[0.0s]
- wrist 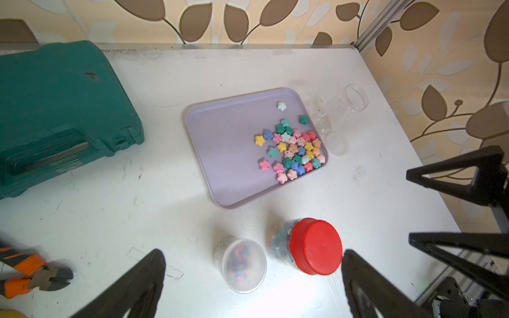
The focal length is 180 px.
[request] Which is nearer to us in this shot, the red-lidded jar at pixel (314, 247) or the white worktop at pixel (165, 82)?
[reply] the red-lidded jar
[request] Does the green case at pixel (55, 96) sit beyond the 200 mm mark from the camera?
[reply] yes
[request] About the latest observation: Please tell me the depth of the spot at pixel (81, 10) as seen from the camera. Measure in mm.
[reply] 331 mm
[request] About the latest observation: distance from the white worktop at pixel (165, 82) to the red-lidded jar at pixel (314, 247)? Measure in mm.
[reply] 410 mm
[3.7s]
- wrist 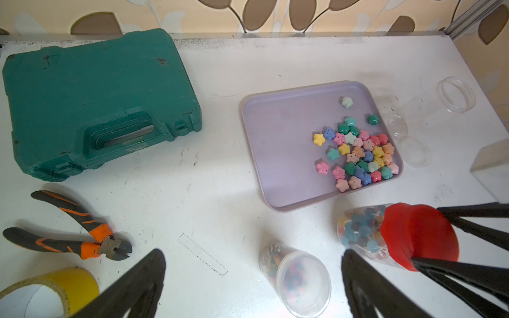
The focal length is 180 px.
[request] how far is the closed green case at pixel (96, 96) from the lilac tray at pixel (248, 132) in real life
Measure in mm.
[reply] 243 mm
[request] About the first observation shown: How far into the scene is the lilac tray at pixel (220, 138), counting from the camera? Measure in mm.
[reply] 384 mm
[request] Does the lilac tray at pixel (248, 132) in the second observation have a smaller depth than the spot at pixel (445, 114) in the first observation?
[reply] yes
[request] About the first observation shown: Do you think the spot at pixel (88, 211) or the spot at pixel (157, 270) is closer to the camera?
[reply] the spot at pixel (157, 270)
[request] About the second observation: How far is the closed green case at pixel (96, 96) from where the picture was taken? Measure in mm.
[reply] 266 mm
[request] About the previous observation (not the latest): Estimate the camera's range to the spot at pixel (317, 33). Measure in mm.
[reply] 594 mm
